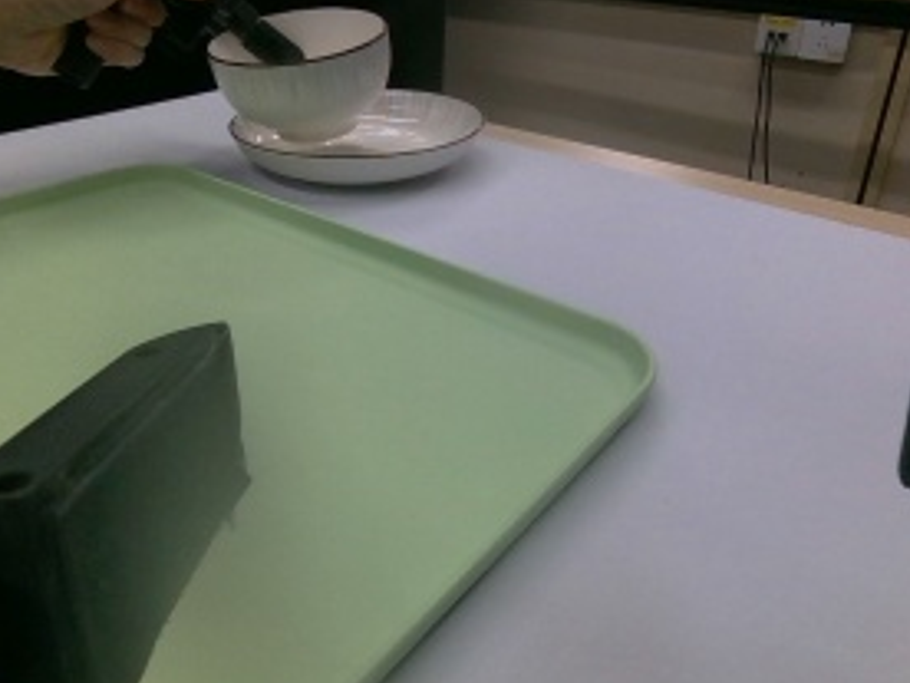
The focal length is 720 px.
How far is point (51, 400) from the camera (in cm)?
26.5
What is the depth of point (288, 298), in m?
0.34
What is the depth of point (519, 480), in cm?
23.7
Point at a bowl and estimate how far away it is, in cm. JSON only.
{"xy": [304, 97], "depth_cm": 43.2}
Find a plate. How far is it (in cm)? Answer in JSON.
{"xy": [417, 130], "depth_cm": 55.9}
